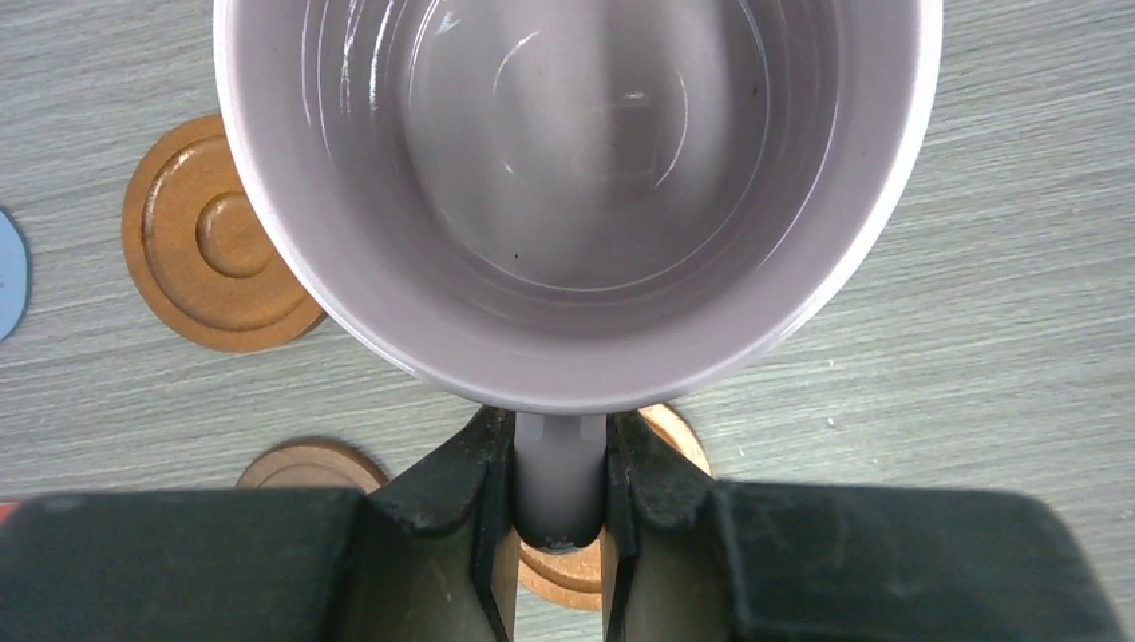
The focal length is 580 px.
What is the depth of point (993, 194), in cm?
25.0
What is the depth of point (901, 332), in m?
0.26
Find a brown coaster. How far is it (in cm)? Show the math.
Location: (218, 286)
Opposite edges: (151, 150), (256, 349)
Apparent span = √((256 − 151)² + (349 − 150)²) = 225 px
Actual span ≈ 10.3 cm
Depth = focal length × actual span ÷ apparent span = 580 × 10.3 ÷ 225 = 26.6 cm
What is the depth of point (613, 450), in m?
0.10
